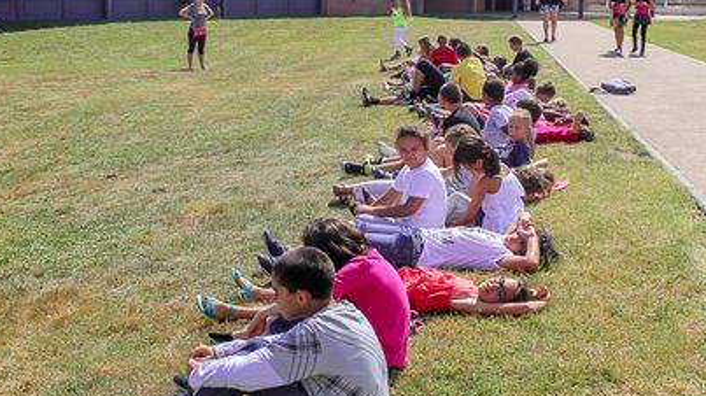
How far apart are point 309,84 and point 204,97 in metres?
2.08

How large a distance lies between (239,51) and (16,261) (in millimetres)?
16979

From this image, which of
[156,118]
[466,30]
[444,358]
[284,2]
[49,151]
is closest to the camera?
[444,358]

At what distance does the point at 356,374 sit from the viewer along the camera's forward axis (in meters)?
4.32

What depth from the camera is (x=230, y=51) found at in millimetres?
24157

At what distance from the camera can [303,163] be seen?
35.7ft

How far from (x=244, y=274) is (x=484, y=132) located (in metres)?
3.51

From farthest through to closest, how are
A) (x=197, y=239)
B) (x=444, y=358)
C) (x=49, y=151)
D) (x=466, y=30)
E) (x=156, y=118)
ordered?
(x=466, y=30) → (x=156, y=118) → (x=49, y=151) → (x=197, y=239) → (x=444, y=358)

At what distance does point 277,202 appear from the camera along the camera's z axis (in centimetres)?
908

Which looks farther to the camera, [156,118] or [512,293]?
[156,118]

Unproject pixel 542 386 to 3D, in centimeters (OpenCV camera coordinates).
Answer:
(89, 89, 507)

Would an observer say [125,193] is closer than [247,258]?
No

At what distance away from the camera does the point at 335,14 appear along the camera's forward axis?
37.2 metres

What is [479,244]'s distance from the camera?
6.91 meters

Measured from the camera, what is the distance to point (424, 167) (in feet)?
24.0

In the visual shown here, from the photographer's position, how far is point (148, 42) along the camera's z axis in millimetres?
25453

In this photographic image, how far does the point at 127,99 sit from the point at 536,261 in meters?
11.0

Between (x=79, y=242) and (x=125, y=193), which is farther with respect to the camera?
(x=125, y=193)

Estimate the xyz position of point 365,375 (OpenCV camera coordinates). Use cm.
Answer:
(5, 72, 434)

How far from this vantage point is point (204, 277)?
23.0ft

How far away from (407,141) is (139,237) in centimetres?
240

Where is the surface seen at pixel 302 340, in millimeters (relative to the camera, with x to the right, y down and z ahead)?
(-203, 568, 4241)

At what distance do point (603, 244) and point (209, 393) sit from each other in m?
3.88
